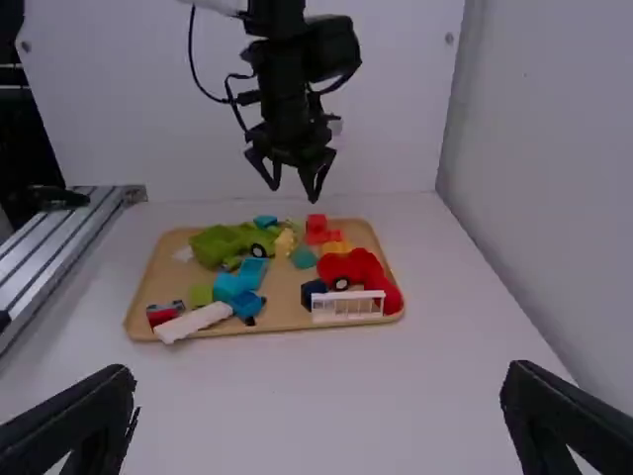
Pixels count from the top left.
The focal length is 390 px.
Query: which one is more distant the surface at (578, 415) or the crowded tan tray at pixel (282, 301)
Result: The crowded tan tray at pixel (282, 301).
